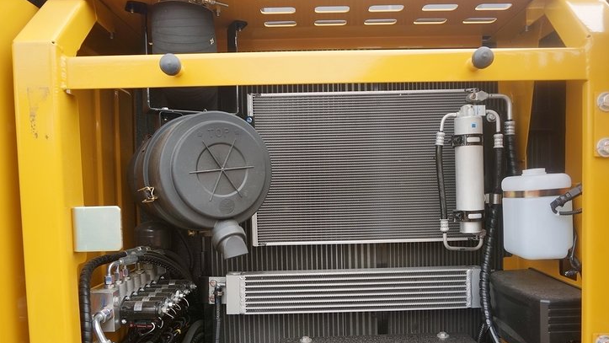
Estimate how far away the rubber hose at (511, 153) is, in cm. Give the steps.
Edge pixels: (509, 133), (513, 175)
Real size ≈ 9.9 cm
Apparent size = √((513 - 509)² + (175 - 133)²) = 42 px
Focal length ≈ 450 px
Distance = focal length × real size / apparent size = 450 × 9.9 / 42 = 106.1 cm
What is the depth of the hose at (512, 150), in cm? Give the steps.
Edge pixels: (508, 119), (513, 175)
Real size ≈ 13.1 cm
Apparent size = √((513 - 508)² + (175 - 119)²) = 56 px
Distance = focal length × real size / apparent size = 450 × 13.1 / 56 = 105.3 cm
